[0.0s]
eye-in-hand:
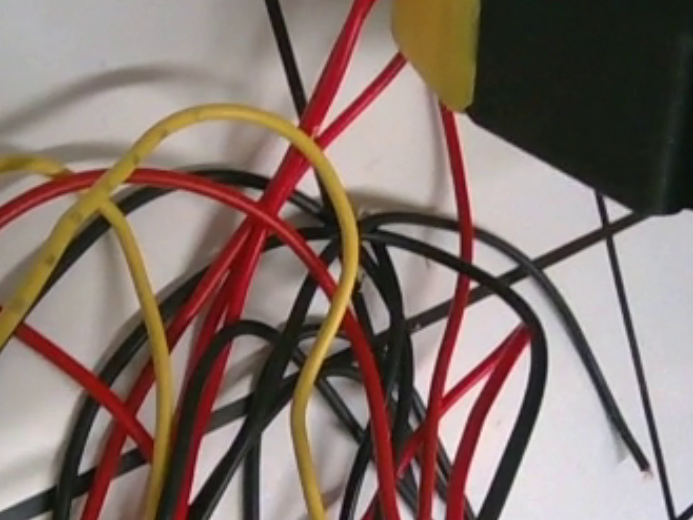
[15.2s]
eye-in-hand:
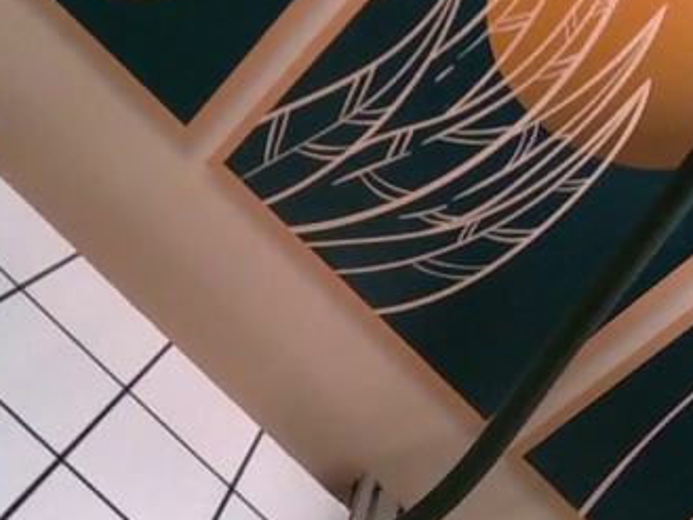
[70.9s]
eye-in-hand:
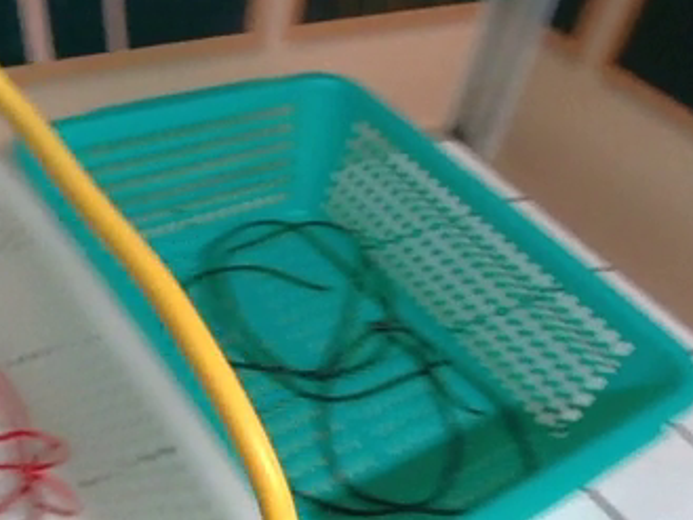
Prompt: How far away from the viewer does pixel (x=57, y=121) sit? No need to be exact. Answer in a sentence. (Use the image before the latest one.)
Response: Pixel (x=57, y=121) lies at roughly 691 mm from the camera.

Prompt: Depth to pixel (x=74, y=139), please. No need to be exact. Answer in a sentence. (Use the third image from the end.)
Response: Pixel (x=74, y=139) appears at a camera distance of 159 mm.

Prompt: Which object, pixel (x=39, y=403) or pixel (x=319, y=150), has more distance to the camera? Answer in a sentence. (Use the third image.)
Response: Between pixel (x=39, y=403) and pixel (x=319, y=150), the one lying at greater depth is pixel (x=319, y=150).

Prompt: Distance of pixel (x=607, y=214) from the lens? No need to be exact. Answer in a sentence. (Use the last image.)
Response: Pixel (x=607, y=214) sits 779 mm from the camera.

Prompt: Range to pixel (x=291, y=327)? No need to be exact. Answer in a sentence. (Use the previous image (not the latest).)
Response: Relative to the camera, pixel (x=291, y=327) sits at a depth of 708 mm.

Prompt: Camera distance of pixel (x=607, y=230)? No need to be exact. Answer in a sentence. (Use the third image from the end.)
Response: The depth of pixel (x=607, y=230) is 262 mm.

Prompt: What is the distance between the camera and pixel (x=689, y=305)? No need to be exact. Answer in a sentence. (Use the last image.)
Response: The scene depth at pixel (x=689, y=305) is 733 mm.

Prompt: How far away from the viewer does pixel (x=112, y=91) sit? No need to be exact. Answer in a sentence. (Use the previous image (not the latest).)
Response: The z-distance from the camera to pixel (x=112, y=91) is 681 mm.

